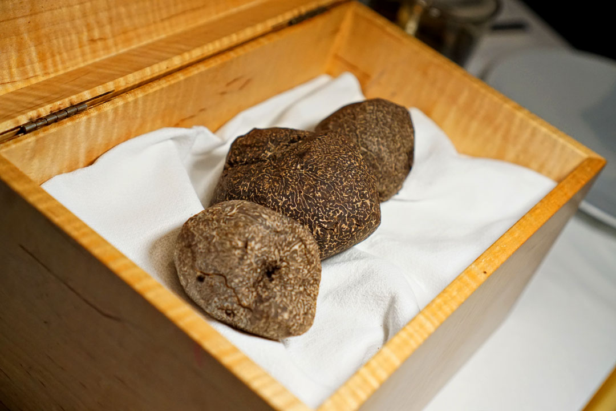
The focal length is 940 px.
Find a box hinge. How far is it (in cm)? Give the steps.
Position in the image: (308, 15)
Edge pixels: (287, 24), (330, 6)
Apparent span = sqrt((330 - 287)^2 + (24 - 6)^2) = 47 px
Real span ≈ 2.8 cm
Depth = focal length * real span / apparent span = 940 * 2.8 / 47 = 56.0 cm
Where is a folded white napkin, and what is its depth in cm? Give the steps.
Position in the image: (353, 277)
Edge pixels: (46, 188), (486, 247)
Apparent span = sqrt((486 - 46)^2 + (247 - 188)^2) = 444 px
Real span ≈ 22.2 cm
Depth = focal length * real span / apparent span = 940 * 22.2 / 444 = 47.0 cm
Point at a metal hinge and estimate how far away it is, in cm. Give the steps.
Position in the image: (52, 117)
Edge pixels: (17, 132), (86, 104)
Apparent span = sqrt((86 - 17)^2 + (132 - 104)^2) = 74 px
Real span ≈ 3.4 cm
Depth = focal length * real span / apparent span = 940 * 3.4 / 74 = 43.2 cm
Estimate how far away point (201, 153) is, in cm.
51.8
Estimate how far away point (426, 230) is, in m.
0.516
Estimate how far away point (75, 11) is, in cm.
45.5
